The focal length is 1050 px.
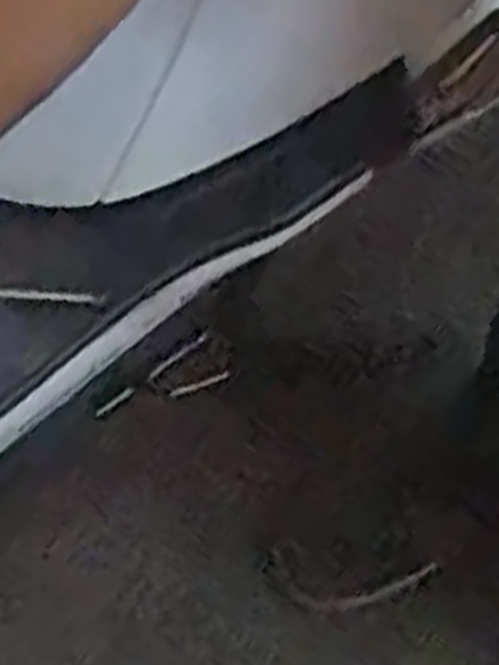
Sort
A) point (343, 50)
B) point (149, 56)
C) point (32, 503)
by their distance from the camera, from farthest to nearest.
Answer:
point (32, 503), point (343, 50), point (149, 56)

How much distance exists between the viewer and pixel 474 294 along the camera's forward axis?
958mm

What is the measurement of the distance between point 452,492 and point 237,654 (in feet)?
0.78

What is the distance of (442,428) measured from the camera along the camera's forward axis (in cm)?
94.8

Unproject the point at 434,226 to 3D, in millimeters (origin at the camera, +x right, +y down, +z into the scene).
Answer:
(167, -95, 959)

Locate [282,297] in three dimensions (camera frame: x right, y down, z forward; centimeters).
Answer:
(3.0, -3.2, 95.9)

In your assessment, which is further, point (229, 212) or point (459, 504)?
point (459, 504)

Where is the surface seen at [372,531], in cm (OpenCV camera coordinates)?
(11.0, 17.8, 93.6)

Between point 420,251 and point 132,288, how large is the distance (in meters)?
0.38

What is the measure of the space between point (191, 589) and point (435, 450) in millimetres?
251

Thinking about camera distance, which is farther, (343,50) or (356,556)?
(356,556)

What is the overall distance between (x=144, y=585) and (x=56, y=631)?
86 mm

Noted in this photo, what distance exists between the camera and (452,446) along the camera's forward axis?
3.094 ft

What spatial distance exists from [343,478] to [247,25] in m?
0.47

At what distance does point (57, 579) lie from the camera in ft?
2.97

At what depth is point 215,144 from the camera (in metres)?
0.65

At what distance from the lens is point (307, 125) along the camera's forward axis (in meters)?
0.67

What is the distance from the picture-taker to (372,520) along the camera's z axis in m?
0.94

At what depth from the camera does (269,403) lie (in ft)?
3.13

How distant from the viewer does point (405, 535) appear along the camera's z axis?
93.2 centimetres

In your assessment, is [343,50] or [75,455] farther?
[75,455]

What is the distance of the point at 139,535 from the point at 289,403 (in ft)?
0.59

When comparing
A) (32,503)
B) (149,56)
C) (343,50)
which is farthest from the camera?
(32,503)
